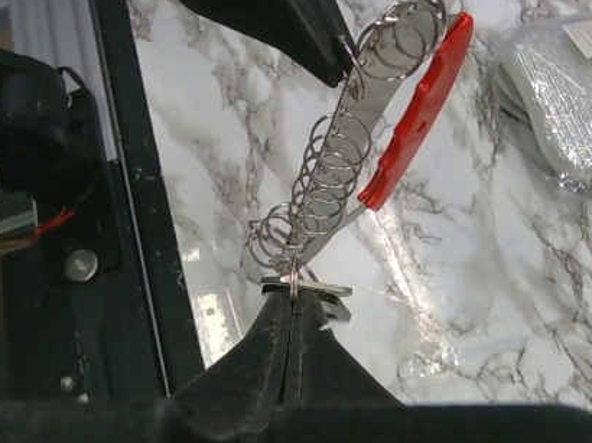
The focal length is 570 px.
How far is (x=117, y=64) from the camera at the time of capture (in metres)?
0.597

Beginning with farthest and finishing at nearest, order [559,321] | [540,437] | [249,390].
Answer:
[559,321] → [249,390] → [540,437]

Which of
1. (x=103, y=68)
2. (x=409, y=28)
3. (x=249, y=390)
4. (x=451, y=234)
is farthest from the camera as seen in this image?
(x=103, y=68)

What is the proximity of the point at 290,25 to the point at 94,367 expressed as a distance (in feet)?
1.254

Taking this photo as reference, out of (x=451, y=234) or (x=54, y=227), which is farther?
(x=54, y=227)

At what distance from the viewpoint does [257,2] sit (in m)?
0.195

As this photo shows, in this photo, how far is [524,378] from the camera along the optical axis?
419 mm

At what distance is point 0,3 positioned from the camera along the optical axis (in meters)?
0.653

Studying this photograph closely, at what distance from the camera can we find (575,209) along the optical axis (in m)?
0.459

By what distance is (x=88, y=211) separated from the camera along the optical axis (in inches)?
20.74

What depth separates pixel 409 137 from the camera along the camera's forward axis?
23.6cm

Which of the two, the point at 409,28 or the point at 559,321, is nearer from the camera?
the point at 409,28

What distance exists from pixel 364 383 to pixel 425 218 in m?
0.407

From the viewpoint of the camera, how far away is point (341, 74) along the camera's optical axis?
0.190m

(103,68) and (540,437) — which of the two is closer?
(540,437)

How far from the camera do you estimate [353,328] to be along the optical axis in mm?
454

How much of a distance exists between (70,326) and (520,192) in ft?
1.317

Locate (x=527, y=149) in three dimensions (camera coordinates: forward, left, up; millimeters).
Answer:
(485, -201, 63)

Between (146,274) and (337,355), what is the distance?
432 millimetres

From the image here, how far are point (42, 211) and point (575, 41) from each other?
48.3 cm

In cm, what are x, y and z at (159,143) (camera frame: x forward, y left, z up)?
(55.0, 13.0, 7.5)

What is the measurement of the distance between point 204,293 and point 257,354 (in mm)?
395

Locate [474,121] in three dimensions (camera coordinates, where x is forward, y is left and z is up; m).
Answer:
(0.504, -0.160, 0.089)
